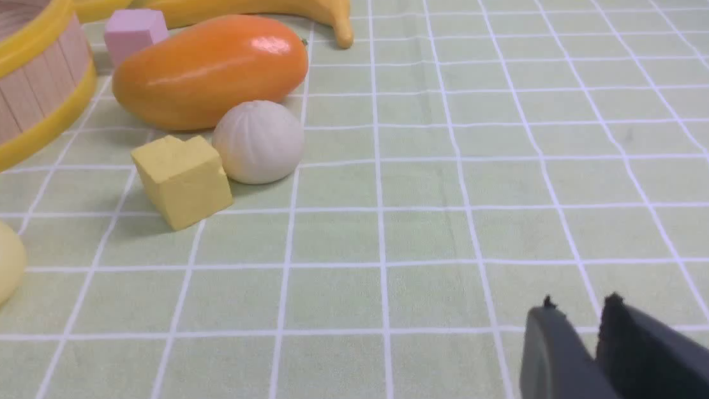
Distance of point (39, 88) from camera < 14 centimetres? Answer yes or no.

No.

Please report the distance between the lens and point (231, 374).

24.1 centimetres.

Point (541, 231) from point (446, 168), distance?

6.7 centimetres.

